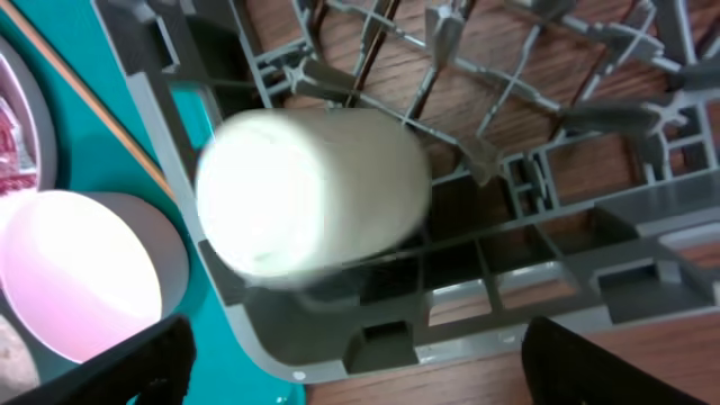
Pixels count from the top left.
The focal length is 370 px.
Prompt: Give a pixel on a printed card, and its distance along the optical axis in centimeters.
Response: not in this picture

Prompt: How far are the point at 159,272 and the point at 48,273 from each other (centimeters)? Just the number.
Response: 10.7

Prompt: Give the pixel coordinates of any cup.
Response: 315,191

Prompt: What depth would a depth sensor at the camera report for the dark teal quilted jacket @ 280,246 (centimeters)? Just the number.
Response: dark teal quilted jacket not visible

